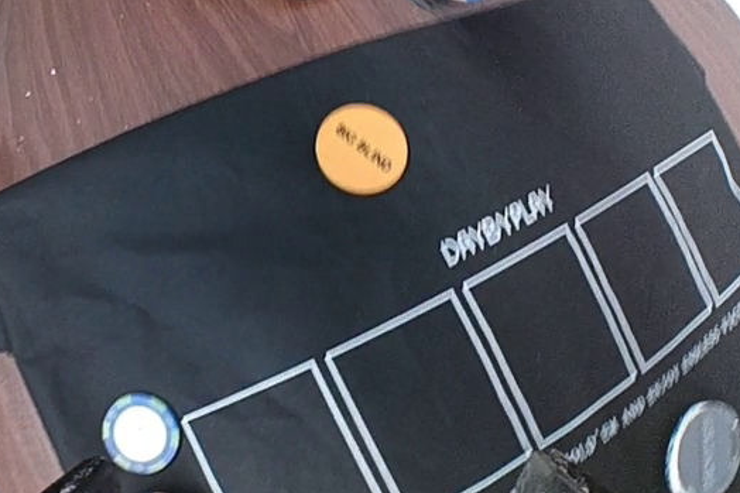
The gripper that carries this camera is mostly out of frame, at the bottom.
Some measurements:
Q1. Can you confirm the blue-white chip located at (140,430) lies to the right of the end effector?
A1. No.

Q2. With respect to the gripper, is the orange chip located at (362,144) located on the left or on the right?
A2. The orange chip located at (362,144)? right.

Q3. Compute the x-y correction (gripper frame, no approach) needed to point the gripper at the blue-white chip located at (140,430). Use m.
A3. You'd move 0.086m to the left and 0.085m down.

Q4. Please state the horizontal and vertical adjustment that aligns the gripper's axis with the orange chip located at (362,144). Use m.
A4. Move the gripper 0.023m to the right and 0.030m up.

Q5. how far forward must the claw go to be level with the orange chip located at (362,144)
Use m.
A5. Roughly 0.185m ahead of the tips.

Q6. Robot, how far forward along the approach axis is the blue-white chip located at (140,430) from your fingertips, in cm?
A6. Around 9.1cm to go.

